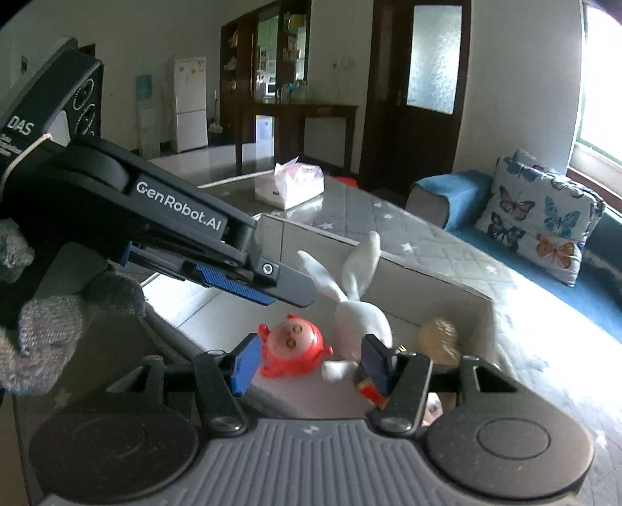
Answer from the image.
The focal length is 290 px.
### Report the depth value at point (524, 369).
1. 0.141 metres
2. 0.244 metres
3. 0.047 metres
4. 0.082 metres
2

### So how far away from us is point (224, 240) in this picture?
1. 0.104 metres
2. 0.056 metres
1

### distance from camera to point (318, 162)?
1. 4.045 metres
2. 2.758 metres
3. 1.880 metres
2

